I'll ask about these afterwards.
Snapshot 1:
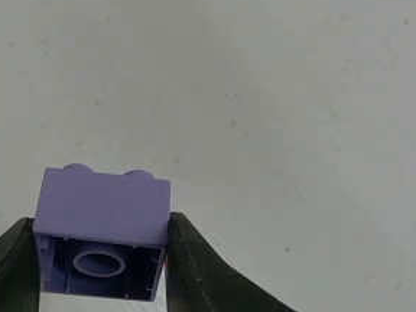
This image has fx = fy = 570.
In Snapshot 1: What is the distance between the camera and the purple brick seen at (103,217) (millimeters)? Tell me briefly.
Looks like 136 millimeters.
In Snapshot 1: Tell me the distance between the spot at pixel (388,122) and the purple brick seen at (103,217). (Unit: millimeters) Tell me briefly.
Straight line: 306 millimeters.
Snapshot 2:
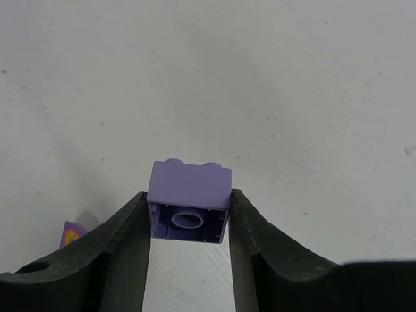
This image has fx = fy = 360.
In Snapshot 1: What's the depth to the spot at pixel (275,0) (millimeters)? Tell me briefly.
The camera is 401 millimeters from the spot at pixel (275,0).
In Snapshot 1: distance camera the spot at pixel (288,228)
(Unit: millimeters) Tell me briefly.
364 millimeters from the camera.
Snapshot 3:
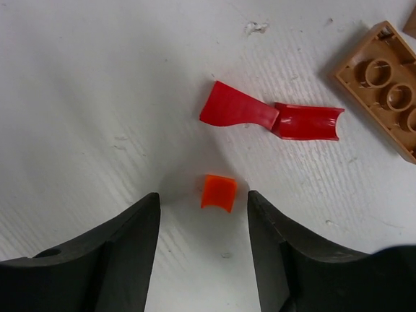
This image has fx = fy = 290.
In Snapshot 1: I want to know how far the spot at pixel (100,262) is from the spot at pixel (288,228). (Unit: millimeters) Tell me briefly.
The distance is about 232 millimeters.
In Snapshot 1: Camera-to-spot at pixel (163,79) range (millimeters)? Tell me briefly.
Around 363 millimeters.
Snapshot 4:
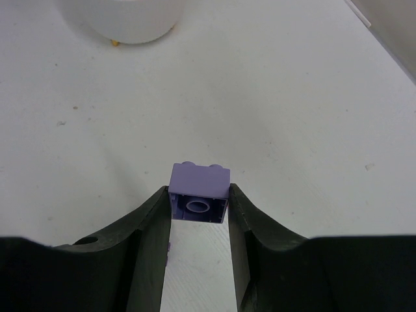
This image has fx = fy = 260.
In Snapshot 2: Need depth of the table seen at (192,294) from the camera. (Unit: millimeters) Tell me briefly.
Estimated at 317 millimeters.
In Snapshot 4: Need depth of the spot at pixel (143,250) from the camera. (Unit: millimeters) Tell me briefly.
I'd estimate 81 millimeters.
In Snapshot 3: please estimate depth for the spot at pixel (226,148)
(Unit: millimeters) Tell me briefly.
The spot at pixel (226,148) sits about 147 millimeters away.
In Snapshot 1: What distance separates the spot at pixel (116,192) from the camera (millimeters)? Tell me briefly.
141 millimeters from the camera.
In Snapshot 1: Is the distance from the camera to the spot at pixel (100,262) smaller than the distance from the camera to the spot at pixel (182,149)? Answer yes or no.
Yes
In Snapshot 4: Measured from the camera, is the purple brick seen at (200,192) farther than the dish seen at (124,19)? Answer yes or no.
No
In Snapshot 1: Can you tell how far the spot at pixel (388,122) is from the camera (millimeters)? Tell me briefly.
Roughly 404 millimeters from the viewpoint.
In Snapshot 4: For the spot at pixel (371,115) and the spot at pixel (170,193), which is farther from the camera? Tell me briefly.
Farther: the spot at pixel (371,115)
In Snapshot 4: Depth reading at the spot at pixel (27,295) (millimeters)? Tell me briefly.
36 millimeters from the camera.
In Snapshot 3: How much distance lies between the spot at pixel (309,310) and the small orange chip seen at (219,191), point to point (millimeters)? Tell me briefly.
I'd say 92 millimeters.
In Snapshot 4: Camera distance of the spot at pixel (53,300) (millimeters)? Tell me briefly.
Around 41 millimeters.
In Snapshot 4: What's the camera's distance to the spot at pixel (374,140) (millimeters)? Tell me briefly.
Depth: 397 millimeters.
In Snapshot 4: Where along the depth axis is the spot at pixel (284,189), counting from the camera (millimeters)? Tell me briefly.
It's about 355 millimeters away.
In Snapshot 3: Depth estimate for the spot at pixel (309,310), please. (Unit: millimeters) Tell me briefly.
58 millimeters, roughly.
